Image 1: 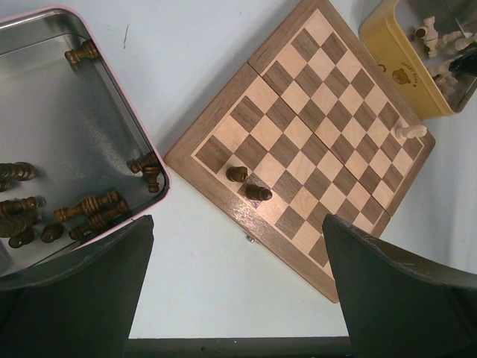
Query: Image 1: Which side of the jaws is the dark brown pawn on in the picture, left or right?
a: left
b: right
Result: a: left
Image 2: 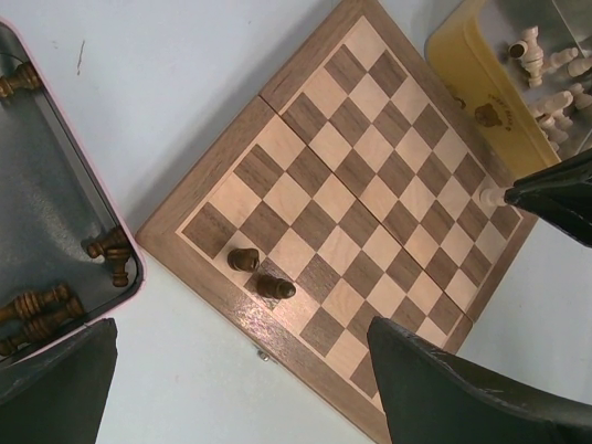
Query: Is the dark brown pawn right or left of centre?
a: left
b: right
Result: a: left
